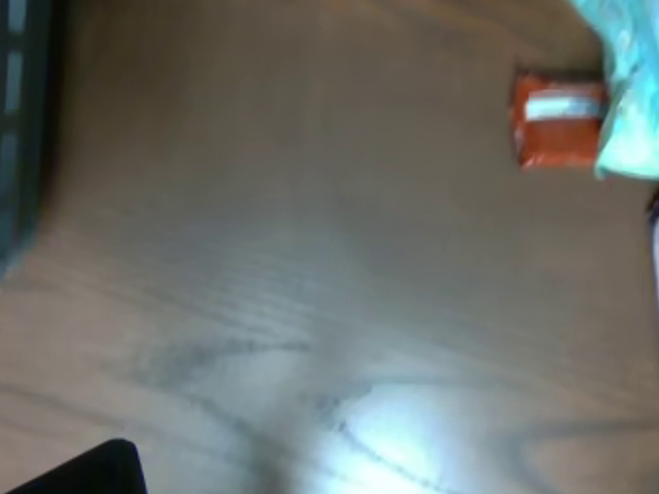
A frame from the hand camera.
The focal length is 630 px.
> Distance of the point at (496, 172) relative to the point at (55, 199), in cm?
about 24.1 cm
> Can you tell how far the point at (496, 172) is from the camera, in cm?
about 33.9 cm
> What depth would a depth sensor at the camera report for the point at (102, 282), in cm?
about 37.8 cm
> Determine the distance from the point at (102, 282) to the point at (164, 290). (in cm)
about 3.4 cm
